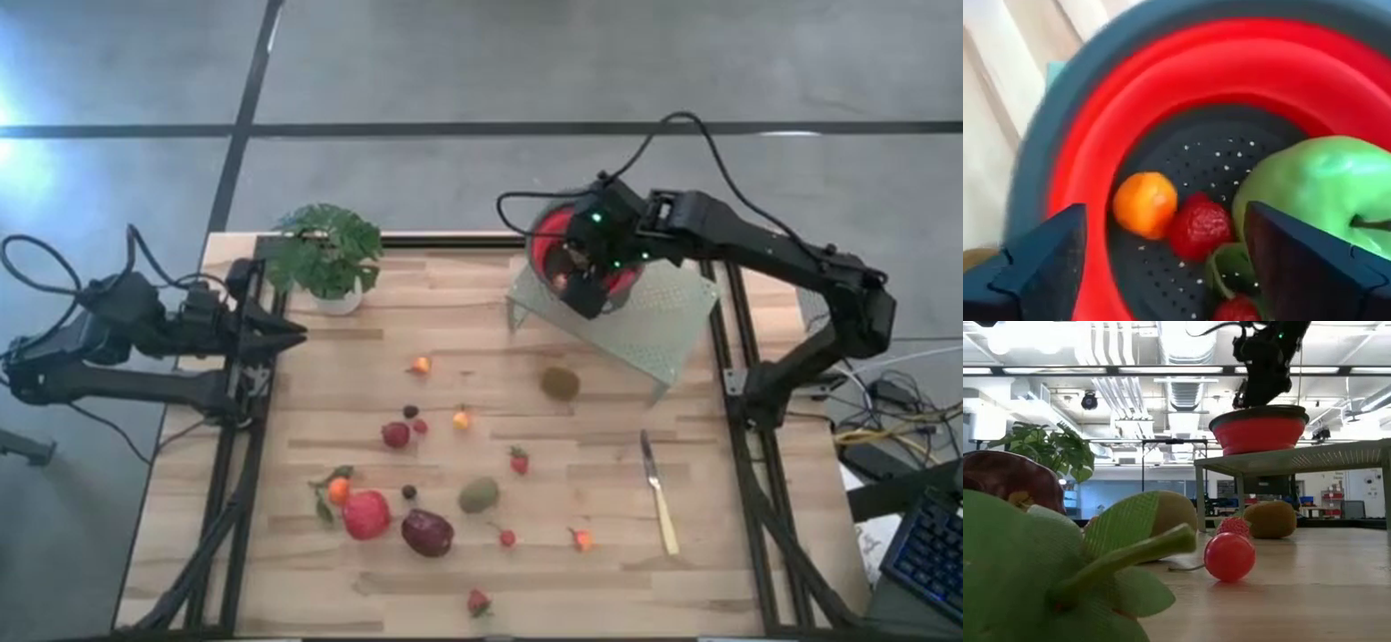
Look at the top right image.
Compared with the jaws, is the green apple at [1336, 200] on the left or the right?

right

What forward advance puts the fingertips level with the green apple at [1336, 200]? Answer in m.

0.024

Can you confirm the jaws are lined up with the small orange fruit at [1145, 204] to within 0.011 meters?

no

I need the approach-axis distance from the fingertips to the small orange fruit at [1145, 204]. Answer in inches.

2.2

